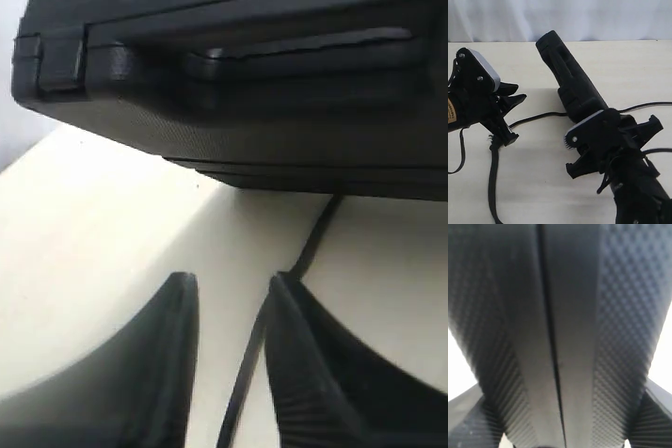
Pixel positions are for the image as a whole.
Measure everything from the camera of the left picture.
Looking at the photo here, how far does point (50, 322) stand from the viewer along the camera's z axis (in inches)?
13.78

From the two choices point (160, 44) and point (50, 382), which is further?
point (160, 44)

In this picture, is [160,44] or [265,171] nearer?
[160,44]

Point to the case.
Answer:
(312, 92)

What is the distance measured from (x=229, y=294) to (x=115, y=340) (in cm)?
22.9

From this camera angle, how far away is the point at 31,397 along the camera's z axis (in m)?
0.063

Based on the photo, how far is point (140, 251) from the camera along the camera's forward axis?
14.33 inches

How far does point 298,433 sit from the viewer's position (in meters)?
0.082

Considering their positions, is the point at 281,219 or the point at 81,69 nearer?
the point at 81,69

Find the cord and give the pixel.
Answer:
(312,242)

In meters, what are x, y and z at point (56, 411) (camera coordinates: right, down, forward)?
(-0.020, 0.023, 0.058)

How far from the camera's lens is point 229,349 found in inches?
11.19

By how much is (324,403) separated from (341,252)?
24.2 centimetres

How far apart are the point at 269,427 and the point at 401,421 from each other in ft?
0.674

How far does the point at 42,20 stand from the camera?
7.29 inches

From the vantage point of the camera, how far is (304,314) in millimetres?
93

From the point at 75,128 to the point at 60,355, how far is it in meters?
0.277

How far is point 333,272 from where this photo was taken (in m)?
0.290

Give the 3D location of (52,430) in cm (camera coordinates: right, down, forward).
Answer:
(-1.9, 2.3, 5.3)
